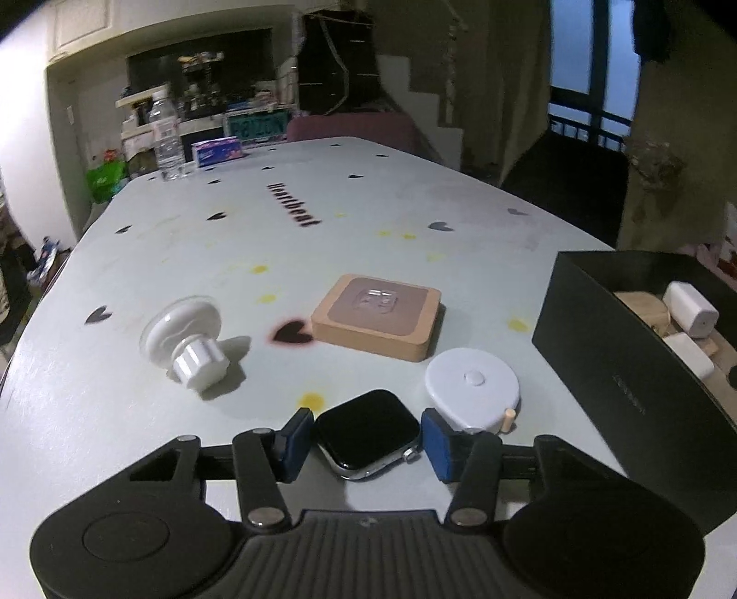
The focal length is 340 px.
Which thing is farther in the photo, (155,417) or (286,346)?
(286,346)

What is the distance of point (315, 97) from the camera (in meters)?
1.498

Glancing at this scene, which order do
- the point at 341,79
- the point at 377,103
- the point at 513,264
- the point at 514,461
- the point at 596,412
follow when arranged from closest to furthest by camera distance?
the point at 514,461 < the point at 596,412 < the point at 513,264 < the point at 341,79 < the point at 377,103

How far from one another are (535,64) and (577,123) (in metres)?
0.570

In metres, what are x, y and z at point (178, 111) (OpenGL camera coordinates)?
(-1.051, 1.250, -1.395)

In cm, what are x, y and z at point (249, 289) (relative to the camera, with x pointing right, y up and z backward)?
(-9.7, 3.9, -26.7)

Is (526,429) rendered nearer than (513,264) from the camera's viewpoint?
Yes

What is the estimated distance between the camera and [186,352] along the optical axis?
167 millimetres

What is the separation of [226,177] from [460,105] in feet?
7.398

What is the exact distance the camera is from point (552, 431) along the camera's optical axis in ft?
0.535

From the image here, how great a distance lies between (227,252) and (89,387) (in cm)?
19.5

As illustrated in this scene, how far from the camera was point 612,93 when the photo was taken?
5.006 feet

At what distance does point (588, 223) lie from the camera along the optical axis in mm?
929

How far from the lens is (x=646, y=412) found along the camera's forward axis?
0.403ft

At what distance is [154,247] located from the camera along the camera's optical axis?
1.133 ft

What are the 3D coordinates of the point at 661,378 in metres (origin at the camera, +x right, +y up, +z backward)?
(0.132, -0.019, -0.113)

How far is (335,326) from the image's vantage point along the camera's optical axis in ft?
0.681

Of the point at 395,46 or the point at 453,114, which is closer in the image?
the point at 395,46

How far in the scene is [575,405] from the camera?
175 millimetres

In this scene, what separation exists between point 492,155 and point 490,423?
122.10 inches

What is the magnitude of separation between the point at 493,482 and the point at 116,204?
0.781 m

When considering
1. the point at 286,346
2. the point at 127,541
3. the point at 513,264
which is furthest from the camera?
the point at 513,264
